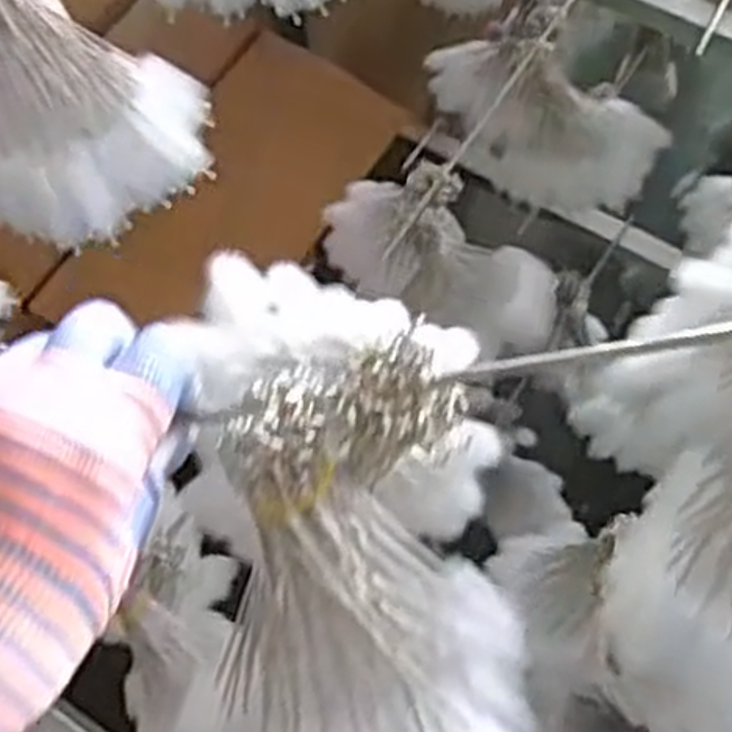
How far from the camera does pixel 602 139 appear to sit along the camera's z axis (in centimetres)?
105.5

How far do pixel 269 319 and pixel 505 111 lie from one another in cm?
58.3

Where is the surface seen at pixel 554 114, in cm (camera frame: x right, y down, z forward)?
(17.4, -23.2, 105.0)

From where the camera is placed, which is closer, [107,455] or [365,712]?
[107,455]

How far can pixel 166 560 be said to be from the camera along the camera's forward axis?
0.823 meters

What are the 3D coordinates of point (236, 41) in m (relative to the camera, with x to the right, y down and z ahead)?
(-0.137, -0.344, 1.192)

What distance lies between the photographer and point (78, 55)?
614mm

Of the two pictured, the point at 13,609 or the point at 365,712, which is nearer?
the point at 13,609

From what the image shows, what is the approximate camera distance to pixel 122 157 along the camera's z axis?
63.8 centimetres

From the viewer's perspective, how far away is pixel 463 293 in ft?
3.462

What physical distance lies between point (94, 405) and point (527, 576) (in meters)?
0.656

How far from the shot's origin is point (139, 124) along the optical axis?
63.8 cm

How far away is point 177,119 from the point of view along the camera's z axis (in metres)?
0.655

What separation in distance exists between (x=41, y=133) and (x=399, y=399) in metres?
0.330

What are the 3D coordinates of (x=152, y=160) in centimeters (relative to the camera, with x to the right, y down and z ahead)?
(-12.1, -11.7, 64.5)

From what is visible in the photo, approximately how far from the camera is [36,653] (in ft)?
1.108

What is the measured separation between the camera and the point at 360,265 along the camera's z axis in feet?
3.498

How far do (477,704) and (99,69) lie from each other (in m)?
0.379

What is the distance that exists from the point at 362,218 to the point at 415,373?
66.9 centimetres

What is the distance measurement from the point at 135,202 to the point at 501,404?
2.341 ft
